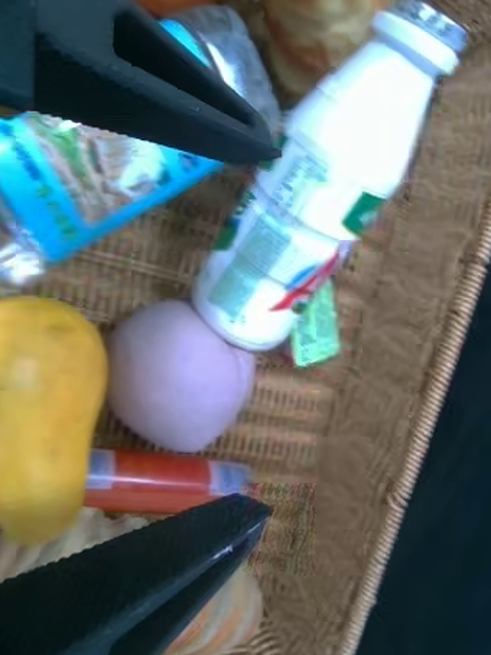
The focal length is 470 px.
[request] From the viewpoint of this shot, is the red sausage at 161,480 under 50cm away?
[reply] Yes
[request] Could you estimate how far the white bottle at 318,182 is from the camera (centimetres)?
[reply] 15.2
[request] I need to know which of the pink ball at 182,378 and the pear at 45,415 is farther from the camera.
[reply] pink ball
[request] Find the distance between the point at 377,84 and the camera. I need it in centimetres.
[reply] 13.5
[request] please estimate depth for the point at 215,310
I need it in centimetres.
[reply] 18.8
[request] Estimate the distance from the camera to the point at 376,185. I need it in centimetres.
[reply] 15.5
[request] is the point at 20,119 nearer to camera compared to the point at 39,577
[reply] No
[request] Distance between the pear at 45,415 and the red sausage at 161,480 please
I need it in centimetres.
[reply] 8.9
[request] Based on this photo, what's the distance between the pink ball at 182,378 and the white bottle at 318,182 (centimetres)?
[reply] 9.2
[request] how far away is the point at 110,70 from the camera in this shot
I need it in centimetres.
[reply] 7.5
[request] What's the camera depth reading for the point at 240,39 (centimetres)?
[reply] 16.6
